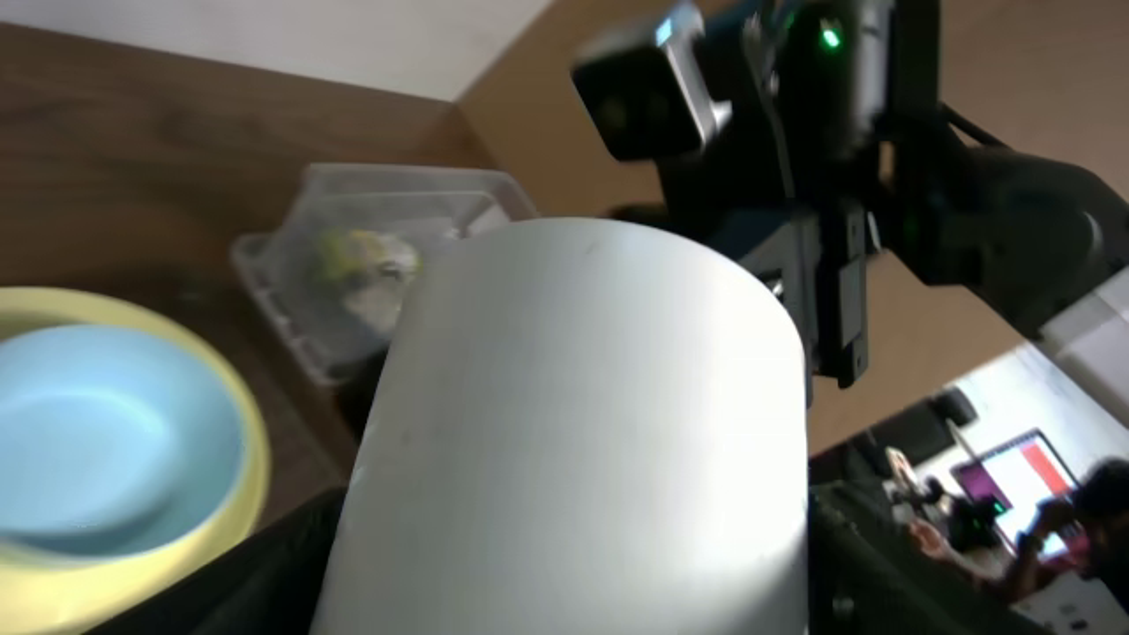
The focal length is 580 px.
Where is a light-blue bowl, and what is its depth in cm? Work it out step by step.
Pixel: (119, 415)
Edge pixels: (122, 328), (122, 554)
Apparent span = 554 − 328 = 226 px
Actual span ≈ 11.4 cm
Depth = focal length × actual span ÷ apparent span = 580 × 11.4 ÷ 226 = 29.3 cm
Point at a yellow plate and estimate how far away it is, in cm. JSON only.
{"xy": [60, 598], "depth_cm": 25.1}
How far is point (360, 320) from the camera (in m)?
0.485
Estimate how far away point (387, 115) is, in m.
0.758
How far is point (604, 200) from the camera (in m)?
0.906
